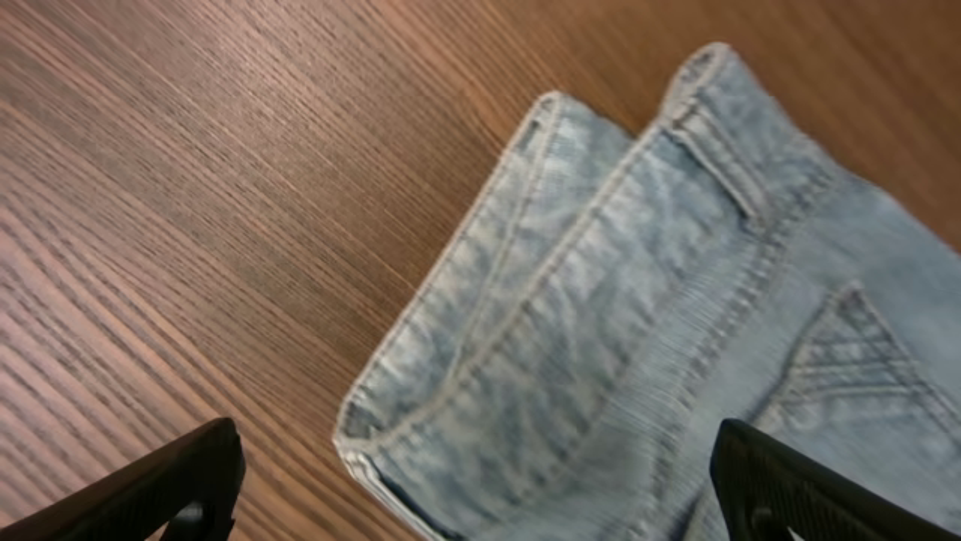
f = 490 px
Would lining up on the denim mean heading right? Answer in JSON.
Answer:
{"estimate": true}
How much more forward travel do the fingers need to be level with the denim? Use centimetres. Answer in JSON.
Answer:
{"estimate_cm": 6.9}
